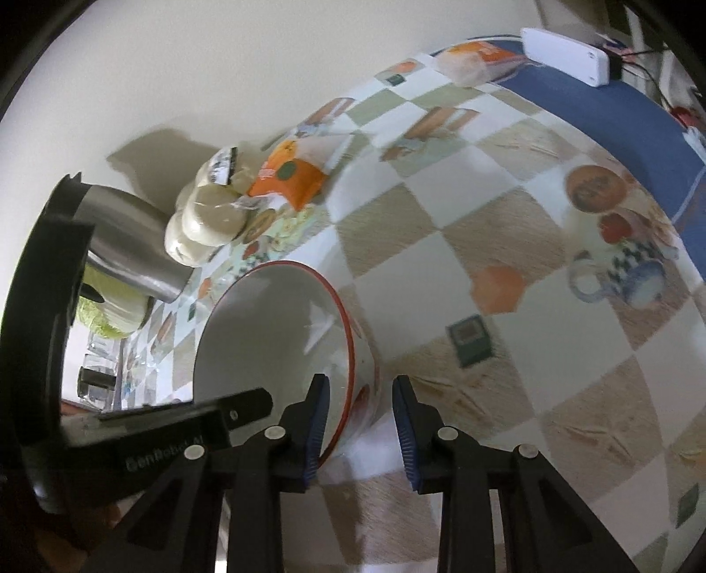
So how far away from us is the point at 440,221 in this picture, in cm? 16.3 cm
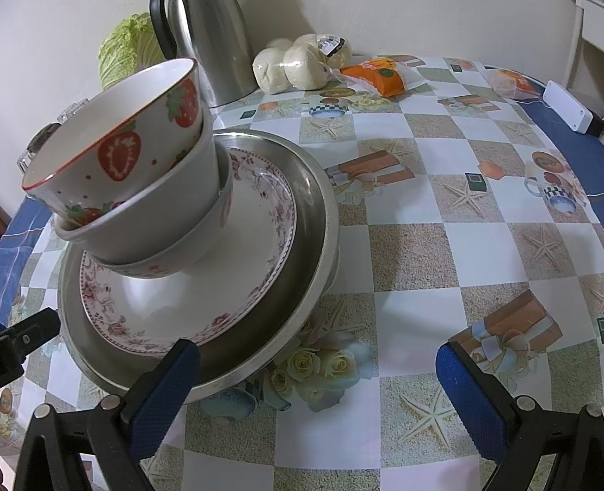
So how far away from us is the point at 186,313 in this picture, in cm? 17.7 cm
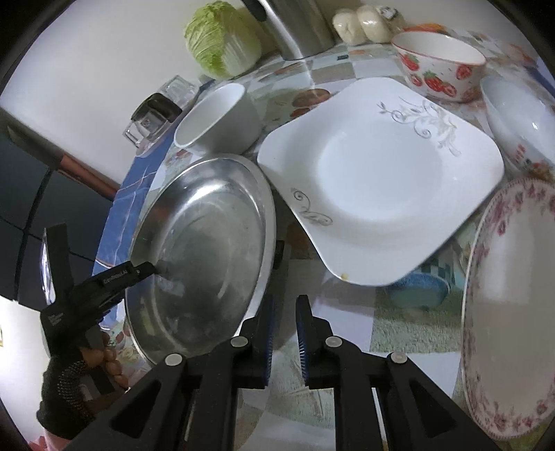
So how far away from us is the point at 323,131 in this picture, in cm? 17.8 cm
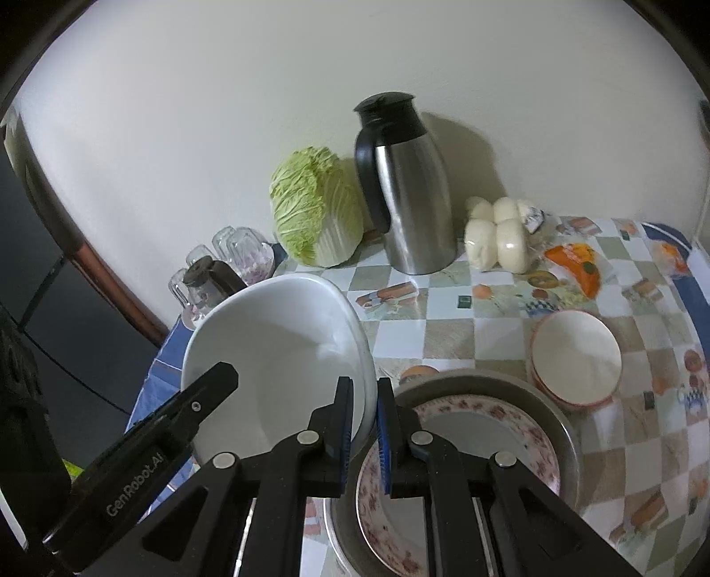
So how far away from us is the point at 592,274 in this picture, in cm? 28.0 cm
